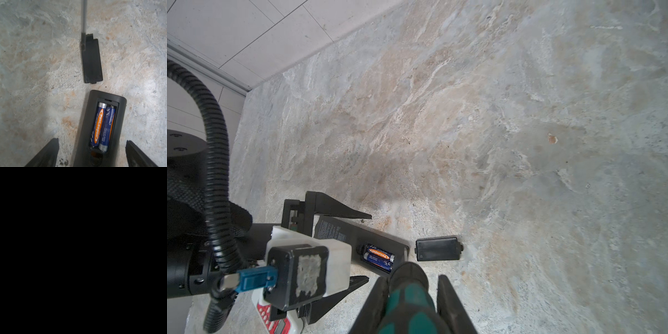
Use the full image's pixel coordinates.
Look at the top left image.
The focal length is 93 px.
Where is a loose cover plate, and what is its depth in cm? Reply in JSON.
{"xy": [92, 62], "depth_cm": 12.2}
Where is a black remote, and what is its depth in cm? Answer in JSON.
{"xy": [87, 122], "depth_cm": 10.5}
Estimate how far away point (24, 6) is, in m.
0.140
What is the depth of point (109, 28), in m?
0.129
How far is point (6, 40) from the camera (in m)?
0.136
